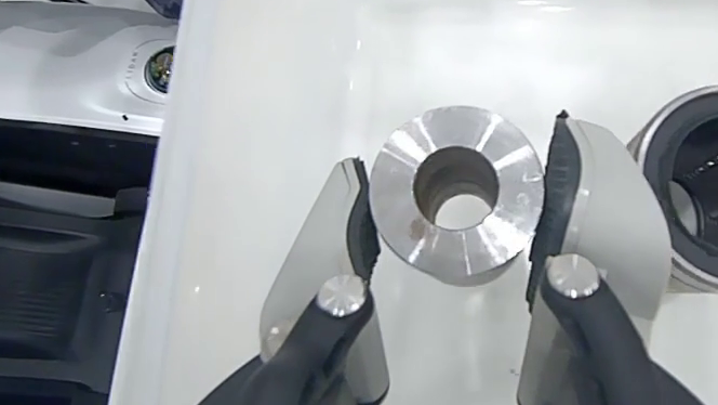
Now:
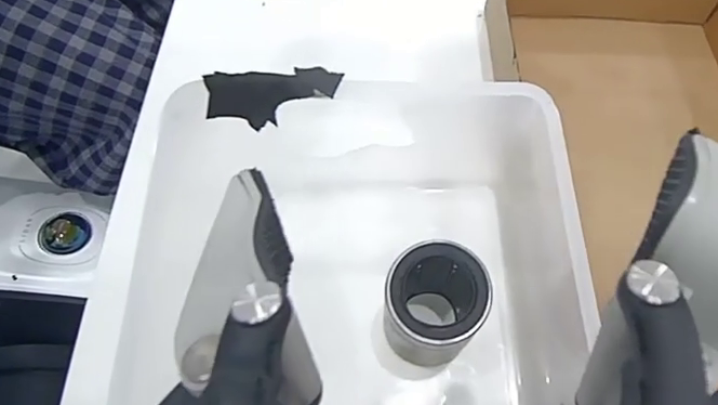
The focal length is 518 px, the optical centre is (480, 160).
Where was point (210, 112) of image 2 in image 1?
out of view
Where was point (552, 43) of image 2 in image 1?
out of view
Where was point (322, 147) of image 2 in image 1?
out of view
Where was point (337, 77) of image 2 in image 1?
out of view
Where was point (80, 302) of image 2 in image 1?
hidden
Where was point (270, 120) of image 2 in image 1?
out of view
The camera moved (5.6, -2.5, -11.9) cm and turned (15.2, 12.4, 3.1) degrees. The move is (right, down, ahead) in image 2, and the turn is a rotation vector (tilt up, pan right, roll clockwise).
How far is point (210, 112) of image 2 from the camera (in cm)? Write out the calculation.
Same point in image 1: out of view, so can't triangulate
Depth by eye ≈ 26.1 cm
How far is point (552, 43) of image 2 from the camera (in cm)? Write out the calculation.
Same point in image 1: out of view, so can't triangulate
Depth by eye ≈ 42.2 cm
